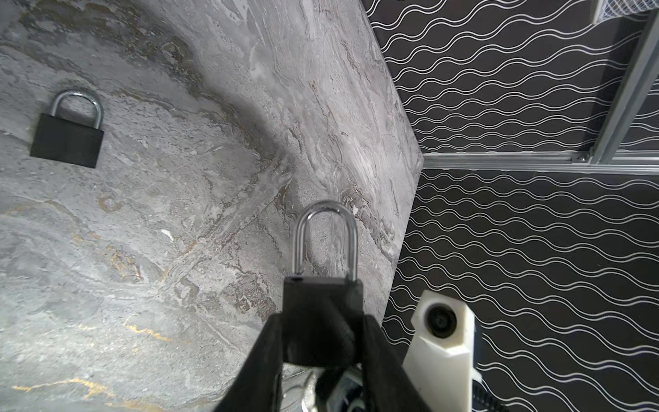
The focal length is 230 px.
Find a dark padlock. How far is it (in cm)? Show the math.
Position in the image: (323, 302)
Edges: (284, 283), (361, 283)
Span in pixels = 361 - 284 = 77 px
Real span ≈ 3.0 cm
Distance from the camera = focal length * real span / span in pixels = 230 * 3.0 / 77 = 9.0 cm
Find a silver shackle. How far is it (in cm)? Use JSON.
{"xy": [74, 92], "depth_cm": 16.6}
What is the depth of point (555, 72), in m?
0.445
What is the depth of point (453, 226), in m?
0.678
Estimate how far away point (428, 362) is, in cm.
15.9
